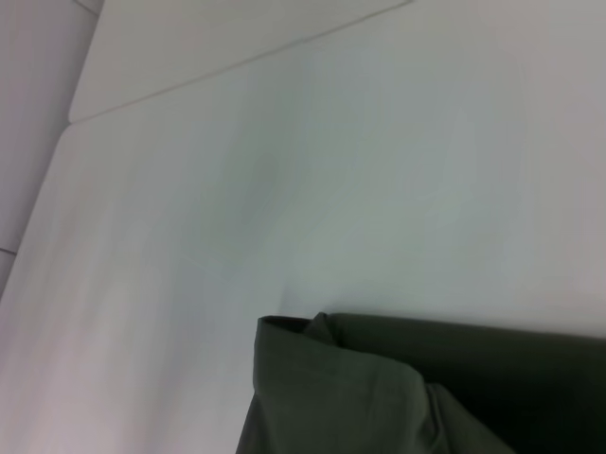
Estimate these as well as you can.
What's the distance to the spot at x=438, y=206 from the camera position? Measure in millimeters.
342 mm
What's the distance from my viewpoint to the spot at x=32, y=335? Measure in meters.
0.695 m
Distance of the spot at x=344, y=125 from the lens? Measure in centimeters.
42.4 cm
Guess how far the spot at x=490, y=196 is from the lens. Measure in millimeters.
322 mm
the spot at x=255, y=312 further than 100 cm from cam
no
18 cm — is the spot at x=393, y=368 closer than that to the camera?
no
